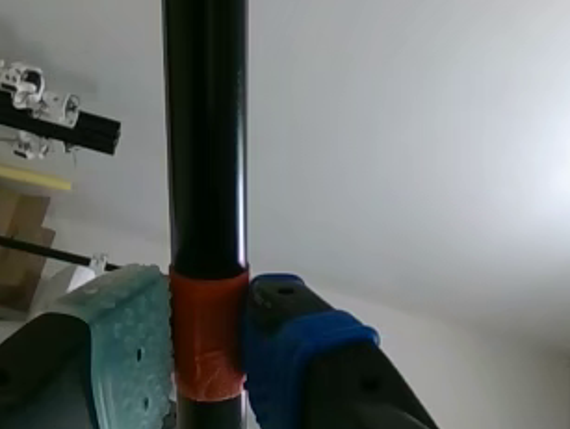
Is the point at [442, 383] farther from the camera than the point at [387, 60], or is it the other way around?
Answer: It's the point at [442, 383].
Pick the nearer of the point at [528, 244] and the point at [329, 19].
Answer: That would be the point at [329, 19].
Next, the distance between the point at [95, 149] and the point at [528, 244]. Measure in feet.
Answer: 4.1ft
Let me know the depth of the point at [366, 201]. Measure in feet.
Answer: Approximately 6.8ft.
What's the camera's distance to the point at [435, 168]? Measure in feet.
Answer: Close to 6.2ft.
How far does the camera sit from the point at [95, 149]? Measure in feet.
Answer: About 5.7ft.
Estimate, in the real 3D scene, the distance from the point at [366, 201] to the point at [442, 383]. Measure in feet.
Answer: It comes to 3.1ft.
